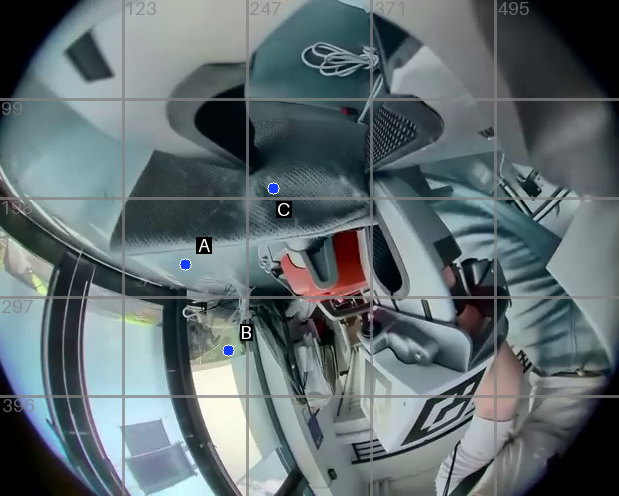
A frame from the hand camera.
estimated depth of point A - 71.5 cm
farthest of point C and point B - point B
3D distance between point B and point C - 175.2 cm
